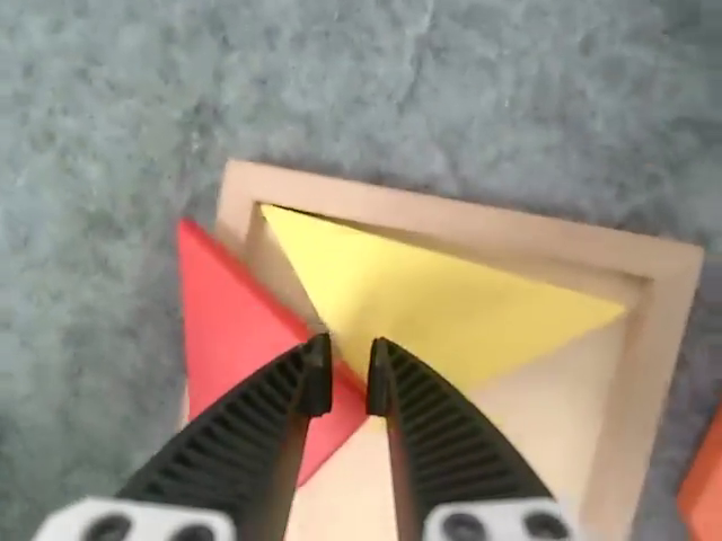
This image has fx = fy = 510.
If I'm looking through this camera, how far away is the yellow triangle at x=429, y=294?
12.8 cm
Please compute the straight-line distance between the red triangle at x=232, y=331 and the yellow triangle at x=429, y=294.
5.1 cm
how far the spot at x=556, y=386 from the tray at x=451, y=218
5.2 cm
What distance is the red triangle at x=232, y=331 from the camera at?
12.9 cm
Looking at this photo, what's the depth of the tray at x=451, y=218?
12.8 cm
